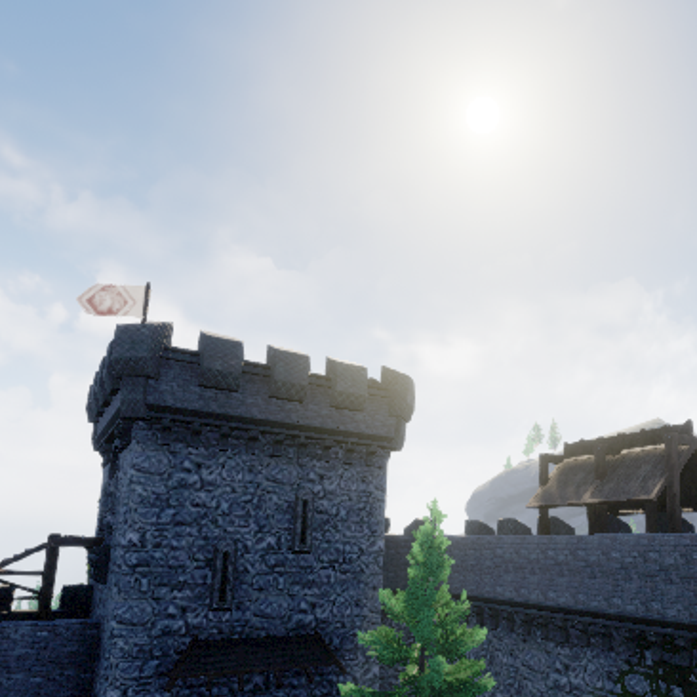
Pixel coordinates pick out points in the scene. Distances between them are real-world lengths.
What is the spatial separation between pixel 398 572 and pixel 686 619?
45.9ft

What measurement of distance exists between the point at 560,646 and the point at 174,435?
624 inches

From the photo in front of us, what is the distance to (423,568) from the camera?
16332 millimetres

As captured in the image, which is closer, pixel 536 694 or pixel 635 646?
pixel 635 646

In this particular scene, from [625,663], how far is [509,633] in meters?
5.83

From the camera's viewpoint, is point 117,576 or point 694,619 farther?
point 117,576

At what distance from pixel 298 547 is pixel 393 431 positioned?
6206 mm

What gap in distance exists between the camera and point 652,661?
16.7 m

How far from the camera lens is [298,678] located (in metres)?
21.6

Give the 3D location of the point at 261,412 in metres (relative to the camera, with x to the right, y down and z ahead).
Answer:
(-3.14, 2.62, 23.45)

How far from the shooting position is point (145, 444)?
21917 millimetres

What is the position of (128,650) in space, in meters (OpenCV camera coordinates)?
(-7.06, 9.94, 19.82)

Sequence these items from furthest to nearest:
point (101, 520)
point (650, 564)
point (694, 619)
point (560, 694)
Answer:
point (101, 520)
point (560, 694)
point (650, 564)
point (694, 619)

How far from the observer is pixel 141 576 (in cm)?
2063

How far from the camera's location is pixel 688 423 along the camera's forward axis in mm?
19235

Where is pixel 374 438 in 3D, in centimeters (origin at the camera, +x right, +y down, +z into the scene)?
(114, 397, 2524)

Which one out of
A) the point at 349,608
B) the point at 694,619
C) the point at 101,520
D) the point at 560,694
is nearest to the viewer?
the point at 694,619

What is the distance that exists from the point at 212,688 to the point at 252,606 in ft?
9.58

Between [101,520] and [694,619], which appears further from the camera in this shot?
[101,520]

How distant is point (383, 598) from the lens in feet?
53.5

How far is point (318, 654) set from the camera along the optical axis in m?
21.8

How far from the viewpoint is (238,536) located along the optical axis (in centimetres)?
2228

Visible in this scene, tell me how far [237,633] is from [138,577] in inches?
154
